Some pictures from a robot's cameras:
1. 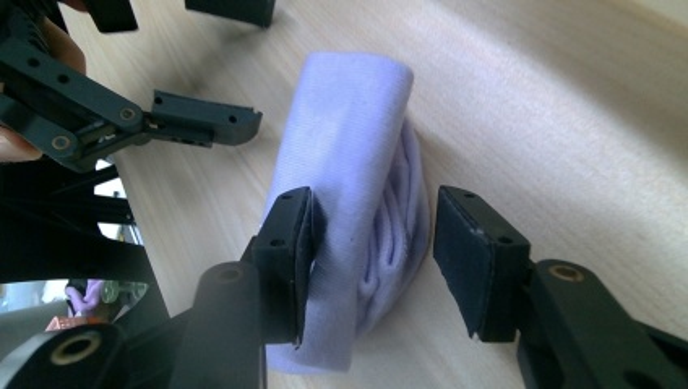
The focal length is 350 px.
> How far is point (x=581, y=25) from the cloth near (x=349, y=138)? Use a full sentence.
The segment joining point (x=581, y=25) and the cloth near (x=349, y=138) has a length of 7.4cm.
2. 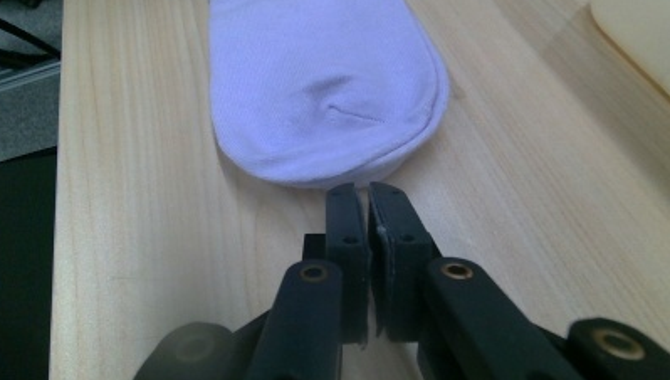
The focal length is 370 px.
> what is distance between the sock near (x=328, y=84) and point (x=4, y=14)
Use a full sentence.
The distance of the sock near (x=328, y=84) from point (x=4, y=14) is about 161.1cm.
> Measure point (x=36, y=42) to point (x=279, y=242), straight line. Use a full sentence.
In the real scene, point (x=36, y=42) and point (x=279, y=242) are separated by 136.1cm, point to point.
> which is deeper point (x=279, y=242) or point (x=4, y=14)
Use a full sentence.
Of point (x=279, y=242) and point (x=4, y=14), the one sitting further away is point (x=4, y=14).
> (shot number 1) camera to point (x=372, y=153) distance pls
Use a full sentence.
The distance from the camera to point (x=372, y=153) is 9.9cm.
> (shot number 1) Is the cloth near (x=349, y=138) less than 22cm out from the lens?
yep
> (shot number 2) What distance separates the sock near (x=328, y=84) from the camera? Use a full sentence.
The image puts the sock near (x=328, y=84) at a depth of 12.7cm.
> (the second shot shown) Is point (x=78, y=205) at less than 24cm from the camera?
yep
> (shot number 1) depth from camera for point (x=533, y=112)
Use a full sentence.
The depth of point (x=533, y=112) is 10.4cm.
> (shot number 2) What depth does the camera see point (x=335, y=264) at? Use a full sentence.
Point (x=335, y=264) lies at roughly 7.1cm from the camera.
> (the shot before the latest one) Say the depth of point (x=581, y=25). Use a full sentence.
The camera is separated from point (x=581, y=25) by 10.0cm.
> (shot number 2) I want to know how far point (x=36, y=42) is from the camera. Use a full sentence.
The estimated depth of point (x=36, y=42) from the camera is 106.2cm.
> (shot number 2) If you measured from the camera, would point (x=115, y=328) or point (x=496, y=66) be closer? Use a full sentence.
Depth-wise, of point (x=115, y=328) and point (x=496, y=66), the nearer is point (x=115, y=328).
